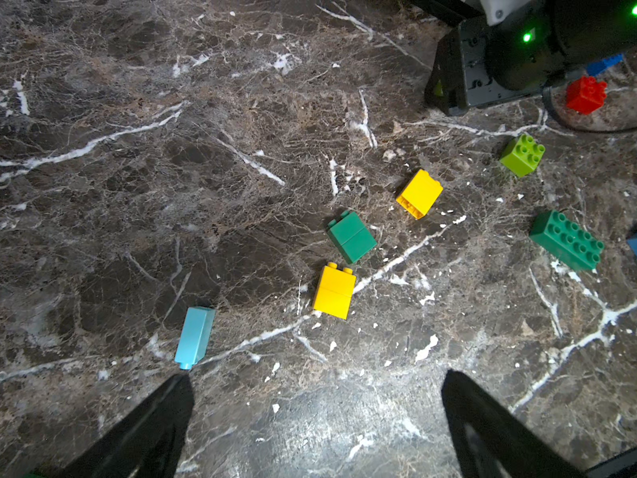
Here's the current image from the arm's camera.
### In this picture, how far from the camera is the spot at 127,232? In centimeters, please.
about 24.7 centimeters

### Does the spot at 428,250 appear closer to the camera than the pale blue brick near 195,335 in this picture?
no

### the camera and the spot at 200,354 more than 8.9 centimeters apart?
yes

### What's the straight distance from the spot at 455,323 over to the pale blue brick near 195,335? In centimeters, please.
about 24.4 centimeters

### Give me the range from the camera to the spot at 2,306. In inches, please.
about 8.7 inches

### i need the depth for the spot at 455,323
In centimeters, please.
about 27.6 centimeters

